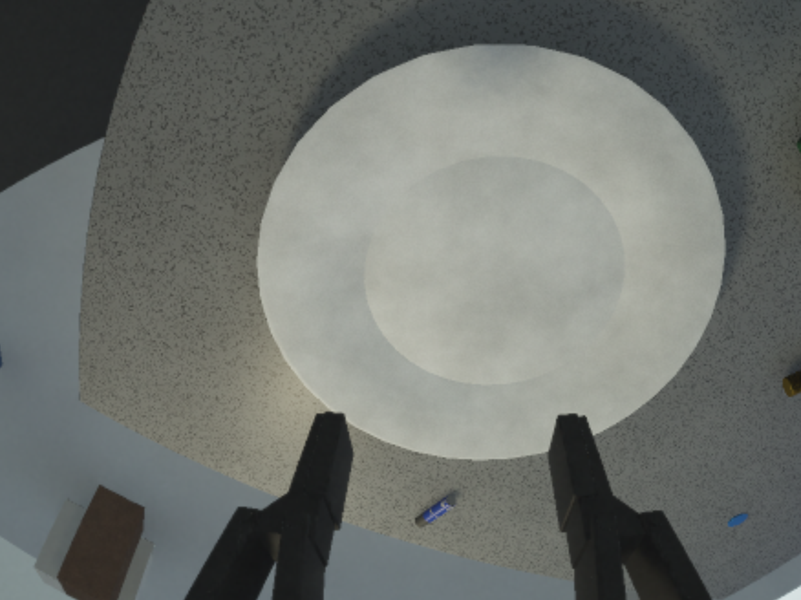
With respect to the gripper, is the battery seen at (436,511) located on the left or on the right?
left
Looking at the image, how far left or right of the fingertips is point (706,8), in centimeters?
right 11.3
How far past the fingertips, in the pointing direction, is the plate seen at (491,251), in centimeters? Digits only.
9.8
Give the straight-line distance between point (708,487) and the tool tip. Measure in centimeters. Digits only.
33.6
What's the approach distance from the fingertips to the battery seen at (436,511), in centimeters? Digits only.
9.1
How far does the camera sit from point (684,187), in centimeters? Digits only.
18.0
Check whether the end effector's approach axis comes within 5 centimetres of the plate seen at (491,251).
yes
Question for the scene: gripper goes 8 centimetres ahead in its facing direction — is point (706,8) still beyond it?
yes
